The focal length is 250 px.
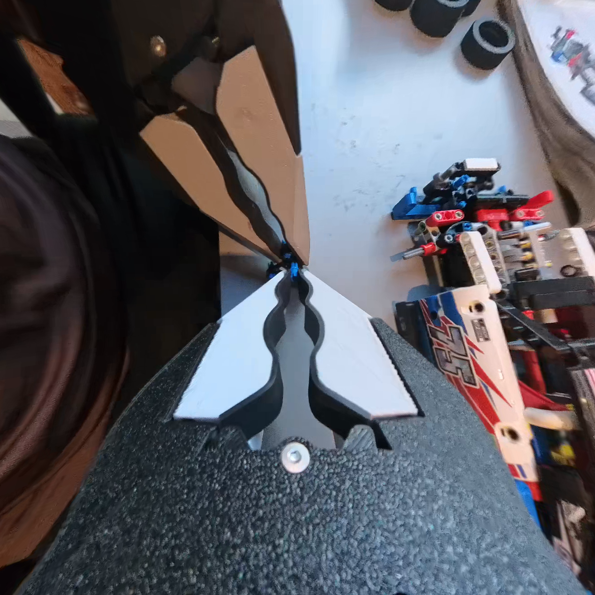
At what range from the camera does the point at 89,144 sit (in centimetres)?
25.7

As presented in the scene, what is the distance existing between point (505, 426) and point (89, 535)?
16.6 centimetres

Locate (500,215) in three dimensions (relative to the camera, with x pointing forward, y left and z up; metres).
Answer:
(0.172, -0.140, 0.057)

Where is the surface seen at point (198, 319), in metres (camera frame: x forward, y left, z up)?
(0.249, 0.099, -0.022)

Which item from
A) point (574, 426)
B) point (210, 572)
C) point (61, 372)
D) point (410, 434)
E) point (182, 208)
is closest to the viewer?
point (210, 572)

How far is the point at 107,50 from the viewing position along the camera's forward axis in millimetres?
95

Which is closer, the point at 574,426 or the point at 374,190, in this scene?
the point at 574,426

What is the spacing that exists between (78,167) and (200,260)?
0.151m

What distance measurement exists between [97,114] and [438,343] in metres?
0.214

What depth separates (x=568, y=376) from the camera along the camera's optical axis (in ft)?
0.359

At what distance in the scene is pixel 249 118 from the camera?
0.353ft

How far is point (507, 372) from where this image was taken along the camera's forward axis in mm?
128

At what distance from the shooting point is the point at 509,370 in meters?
0.128

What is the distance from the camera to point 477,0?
0.768 ft

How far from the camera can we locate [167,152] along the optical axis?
119 mm

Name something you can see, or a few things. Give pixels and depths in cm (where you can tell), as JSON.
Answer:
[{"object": "blue pin", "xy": [293, 270]}, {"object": "connector", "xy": [273, 266]}, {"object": "table", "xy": [370, 112], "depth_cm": 20.8}]

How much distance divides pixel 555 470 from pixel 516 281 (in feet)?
0.307

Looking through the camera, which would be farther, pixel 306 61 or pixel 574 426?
pixel 306 61
